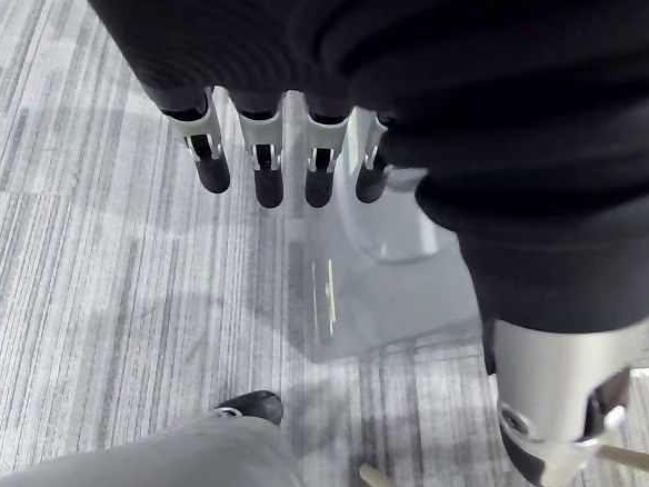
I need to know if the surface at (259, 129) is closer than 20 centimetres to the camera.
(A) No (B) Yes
B
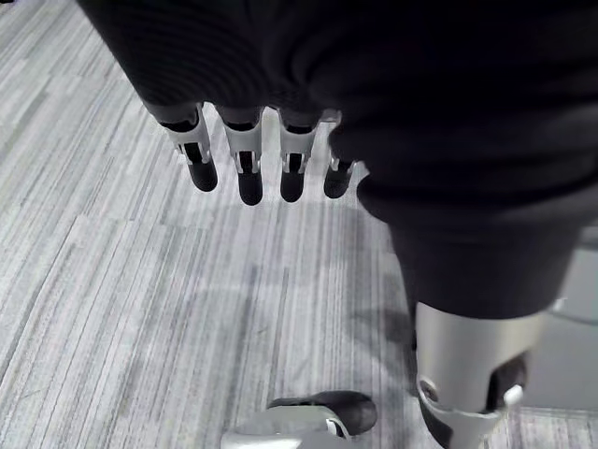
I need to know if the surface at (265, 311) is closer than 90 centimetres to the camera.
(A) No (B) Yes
B
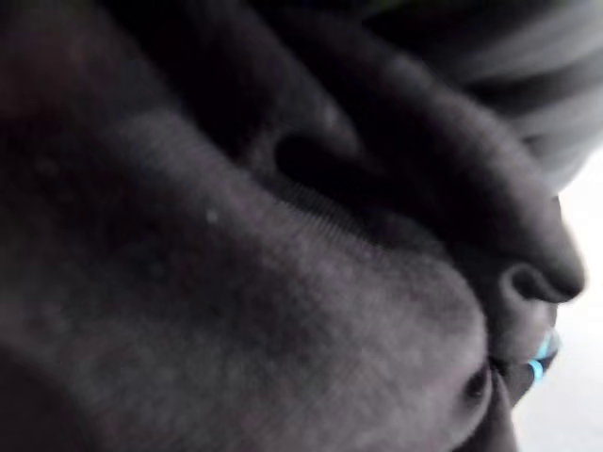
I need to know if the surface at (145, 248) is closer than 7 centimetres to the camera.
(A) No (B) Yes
B
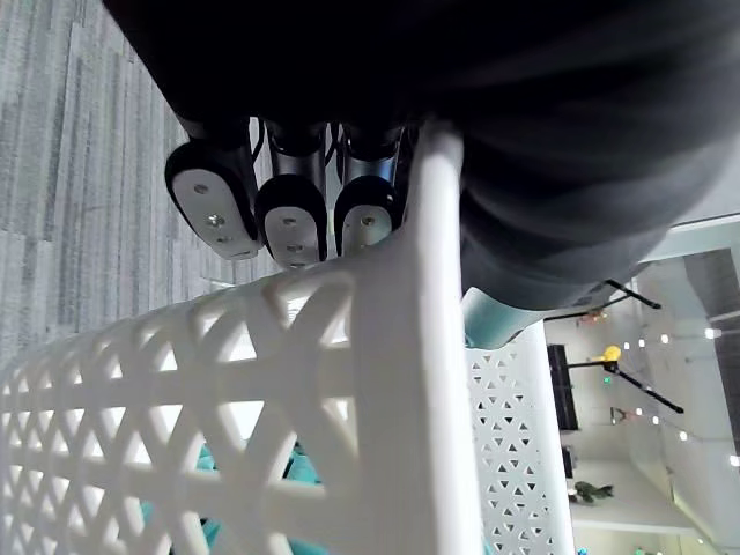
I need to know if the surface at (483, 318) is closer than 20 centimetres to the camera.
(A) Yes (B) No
A
